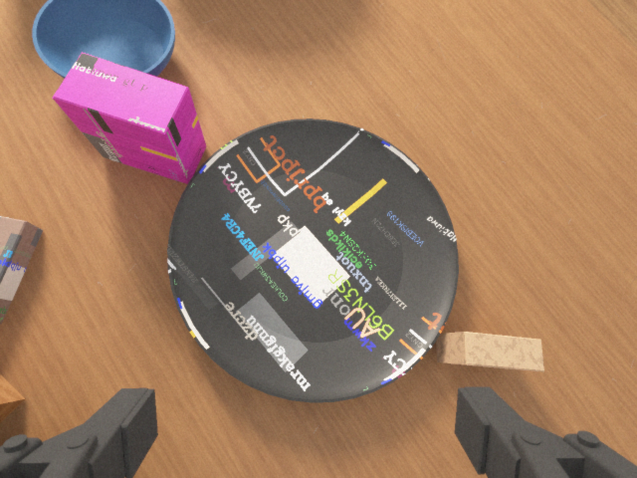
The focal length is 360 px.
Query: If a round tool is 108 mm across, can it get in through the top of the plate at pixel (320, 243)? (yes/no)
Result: yes
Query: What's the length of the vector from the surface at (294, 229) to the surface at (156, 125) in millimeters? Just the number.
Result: 112
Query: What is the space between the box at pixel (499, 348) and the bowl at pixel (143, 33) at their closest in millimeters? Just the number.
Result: 279
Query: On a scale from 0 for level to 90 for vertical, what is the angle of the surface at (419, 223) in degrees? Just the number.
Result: 22
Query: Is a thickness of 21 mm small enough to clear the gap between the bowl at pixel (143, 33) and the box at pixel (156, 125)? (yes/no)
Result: no
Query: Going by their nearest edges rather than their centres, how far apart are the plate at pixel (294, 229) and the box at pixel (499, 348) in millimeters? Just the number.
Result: 4
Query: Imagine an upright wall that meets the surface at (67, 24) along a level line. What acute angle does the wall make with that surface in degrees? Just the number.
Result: 36
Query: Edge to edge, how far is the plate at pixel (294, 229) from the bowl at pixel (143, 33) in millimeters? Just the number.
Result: 75
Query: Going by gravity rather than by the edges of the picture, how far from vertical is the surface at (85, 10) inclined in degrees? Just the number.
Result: 35
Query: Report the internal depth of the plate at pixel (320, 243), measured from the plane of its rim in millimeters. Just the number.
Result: 16
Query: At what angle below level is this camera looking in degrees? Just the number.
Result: 71
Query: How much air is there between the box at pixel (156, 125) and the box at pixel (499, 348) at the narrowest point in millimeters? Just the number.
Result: 211
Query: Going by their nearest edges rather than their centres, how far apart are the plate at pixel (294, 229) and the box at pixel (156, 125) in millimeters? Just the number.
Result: 6
